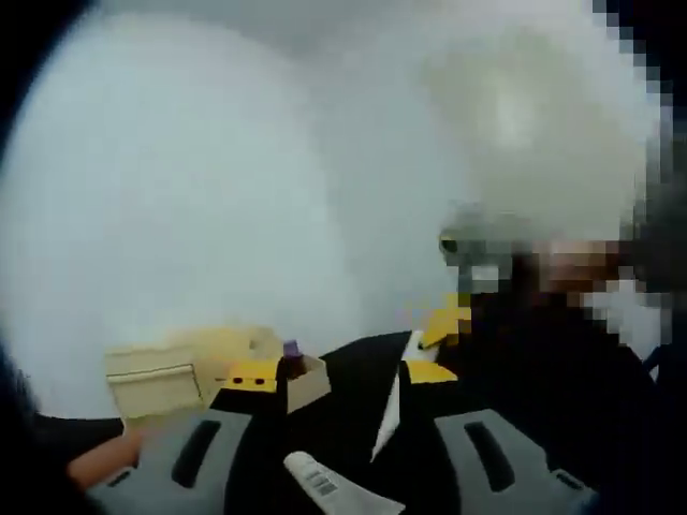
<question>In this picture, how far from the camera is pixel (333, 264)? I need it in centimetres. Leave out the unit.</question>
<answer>78.5</answer>
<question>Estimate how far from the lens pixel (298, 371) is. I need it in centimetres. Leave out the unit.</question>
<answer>35.4</answer>
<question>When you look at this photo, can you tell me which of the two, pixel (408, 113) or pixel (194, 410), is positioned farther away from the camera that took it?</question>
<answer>pixel (408, 113)</answer>
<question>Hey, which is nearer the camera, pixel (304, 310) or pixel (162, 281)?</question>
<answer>pixel (162, 281)</answer>
